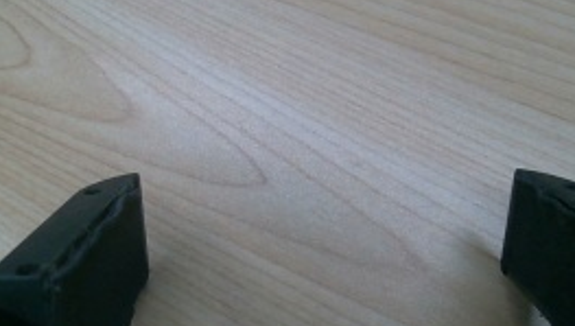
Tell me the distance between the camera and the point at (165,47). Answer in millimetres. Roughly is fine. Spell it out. one hundred thirty-five millimetres
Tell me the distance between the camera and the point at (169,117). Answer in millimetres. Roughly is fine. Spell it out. one hundred twenty-three millimetres
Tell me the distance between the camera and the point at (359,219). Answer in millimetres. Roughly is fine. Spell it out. one hundred ten millimetres
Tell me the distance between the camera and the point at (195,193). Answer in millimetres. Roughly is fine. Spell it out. one hundred twelve millimetres
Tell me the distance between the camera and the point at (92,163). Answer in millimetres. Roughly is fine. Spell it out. one hundred sixteen millimetres
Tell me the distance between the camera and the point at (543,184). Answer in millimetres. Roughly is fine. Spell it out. seventy-nine millimetres
